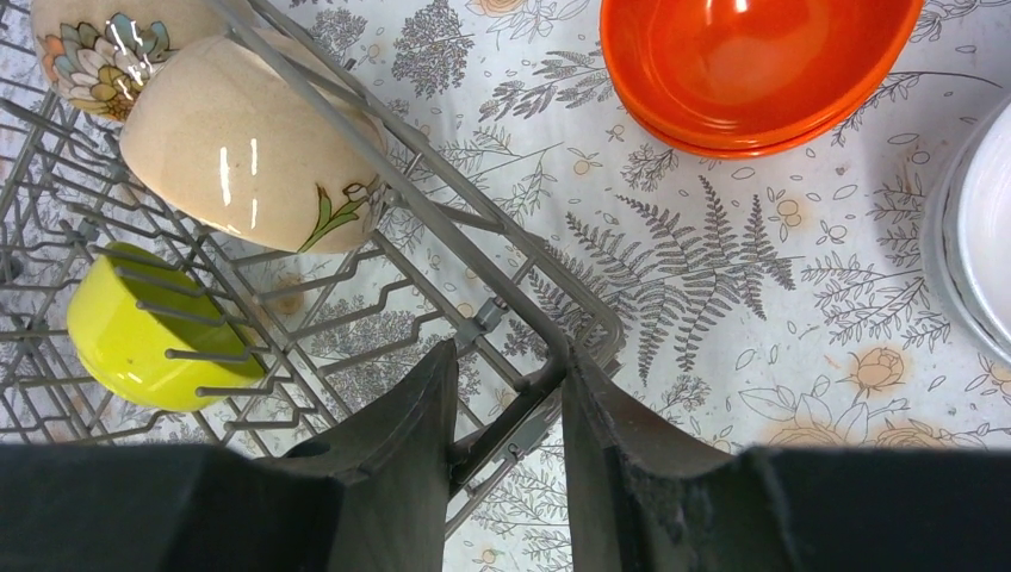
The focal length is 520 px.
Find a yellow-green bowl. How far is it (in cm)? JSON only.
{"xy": [131, 333], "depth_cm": 26.5}
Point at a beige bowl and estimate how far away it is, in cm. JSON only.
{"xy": [237, 156], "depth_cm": 19.7}
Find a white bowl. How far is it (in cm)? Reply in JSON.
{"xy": [987, 227], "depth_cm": 15.2}
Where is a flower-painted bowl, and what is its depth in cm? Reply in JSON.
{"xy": [95, 48], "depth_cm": 23.9}
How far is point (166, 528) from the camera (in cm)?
3.1
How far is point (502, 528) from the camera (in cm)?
30.0
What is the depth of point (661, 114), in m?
0.207
